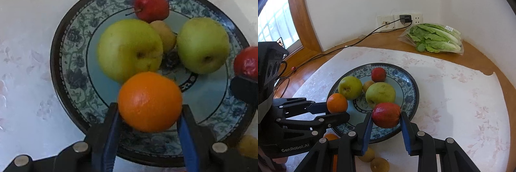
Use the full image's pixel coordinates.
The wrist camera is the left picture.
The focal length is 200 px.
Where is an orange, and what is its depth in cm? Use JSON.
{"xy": [150, 101], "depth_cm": 9.8}
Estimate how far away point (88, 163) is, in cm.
7.2
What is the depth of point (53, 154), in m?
0.11
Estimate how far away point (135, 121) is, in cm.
10.1
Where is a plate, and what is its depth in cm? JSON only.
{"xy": [65, 44], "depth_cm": 14.5}
